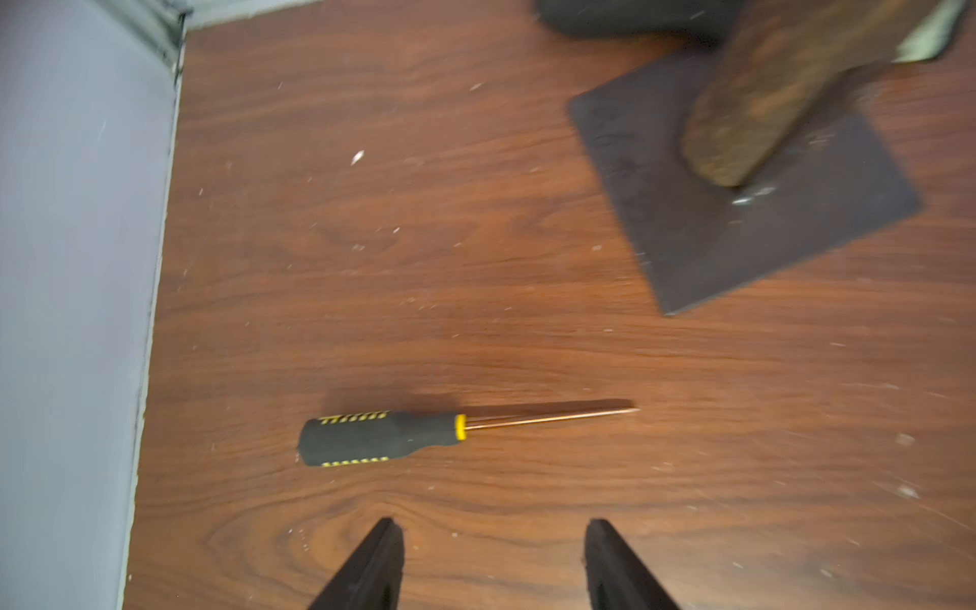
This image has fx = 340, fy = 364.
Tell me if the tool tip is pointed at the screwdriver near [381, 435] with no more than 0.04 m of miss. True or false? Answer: false
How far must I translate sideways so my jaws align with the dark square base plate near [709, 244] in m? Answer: 0.128 m to the right
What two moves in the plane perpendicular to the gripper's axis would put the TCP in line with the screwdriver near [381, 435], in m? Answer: 0.059 m to the left, 0.045 m down
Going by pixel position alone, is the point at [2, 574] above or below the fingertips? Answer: below
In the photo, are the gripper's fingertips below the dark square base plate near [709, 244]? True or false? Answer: true
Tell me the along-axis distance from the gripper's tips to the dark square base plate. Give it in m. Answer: 0.136 m
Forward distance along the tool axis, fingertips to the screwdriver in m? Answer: 0.080 m
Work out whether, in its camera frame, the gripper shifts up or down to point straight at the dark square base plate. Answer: up
